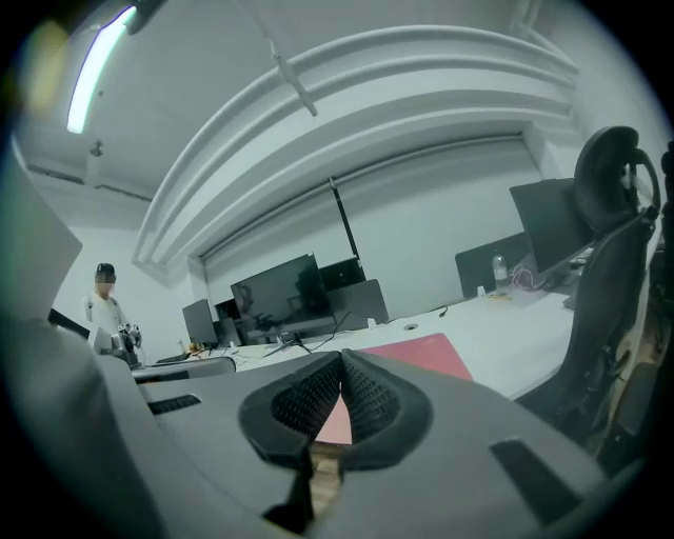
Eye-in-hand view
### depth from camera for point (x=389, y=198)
108.1 cm.

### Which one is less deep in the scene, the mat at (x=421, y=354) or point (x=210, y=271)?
The mat at (x=421, y=354).

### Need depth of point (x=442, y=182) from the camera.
95.5 cm.

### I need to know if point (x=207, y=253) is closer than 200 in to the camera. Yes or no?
Yes.

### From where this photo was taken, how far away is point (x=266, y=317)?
90.1 cm.

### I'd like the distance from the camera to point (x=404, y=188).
104.4 cm.

